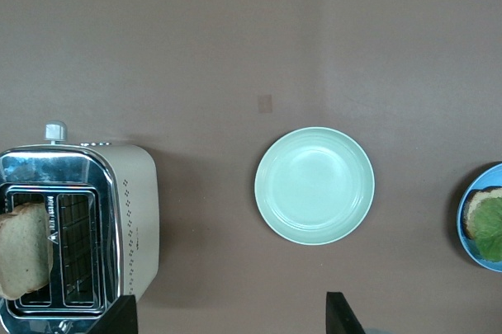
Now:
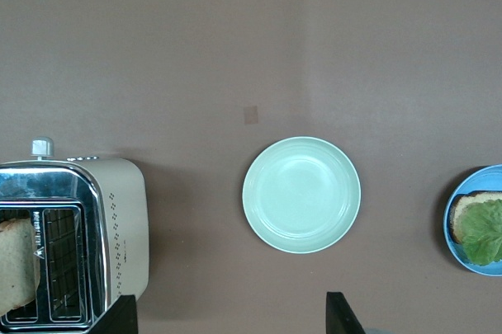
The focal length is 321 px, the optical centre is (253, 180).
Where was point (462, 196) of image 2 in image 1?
[477, 191]
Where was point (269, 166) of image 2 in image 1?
[282, 156]
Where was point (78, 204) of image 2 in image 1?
[93, 189]
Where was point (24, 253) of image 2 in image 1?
[38, 238]
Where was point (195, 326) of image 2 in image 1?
[203, 315]
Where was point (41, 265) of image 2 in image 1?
[55, 250]
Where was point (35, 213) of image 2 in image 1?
[50, 197]
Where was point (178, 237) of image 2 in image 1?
[189, 226]
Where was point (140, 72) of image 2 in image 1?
[154, 58]
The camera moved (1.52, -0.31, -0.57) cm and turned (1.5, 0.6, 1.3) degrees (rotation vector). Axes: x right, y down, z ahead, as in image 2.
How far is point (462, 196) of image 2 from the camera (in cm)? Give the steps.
Match in image 1: (477, 191)
Lens distortion: small
With the camera's turn undone = (477, 191) rotated by (-1.5, -0.6, -1.3) degrees = (473, 194)
Shift in x = 473 - 462 = 11 px
Pixels from centre = 473 - 253 = 220 px
Depth = (focal length × move right - pixels from centre × move ahead) / shift = (321 × 1.52 - 220 × (-0.57)) / 11 = (487.92 - (-125.4)) / 11 = 613.32 / 11 = 55.8 cm
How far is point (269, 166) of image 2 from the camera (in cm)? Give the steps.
Match in image 1: (282, 156)
Lens distortion: small
With the camera's turn undone = (282, 156) rotated by (-1.5, -0.6, -1.3) degrees = (278, 164)
Shift in x = 278 - 269 = 9 px, too small to triangulate
Depth by eye ≈ 54.0 cm
